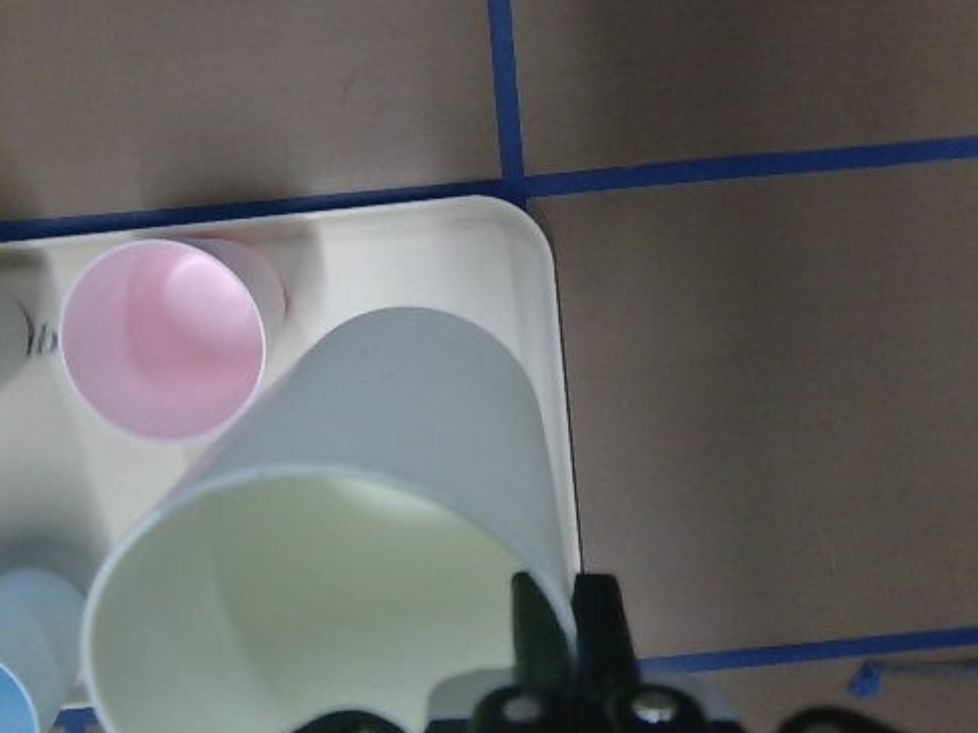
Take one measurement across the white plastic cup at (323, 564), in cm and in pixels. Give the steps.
Physical size ≈ 9.0 cm
Endpoints: (96, 711), (540, 424)
Apparent size = sqrt((540 - 96)^2 + (711 - 424)^2) = 529 px
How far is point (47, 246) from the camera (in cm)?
43.1
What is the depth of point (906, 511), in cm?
46.7
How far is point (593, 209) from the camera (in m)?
0.438
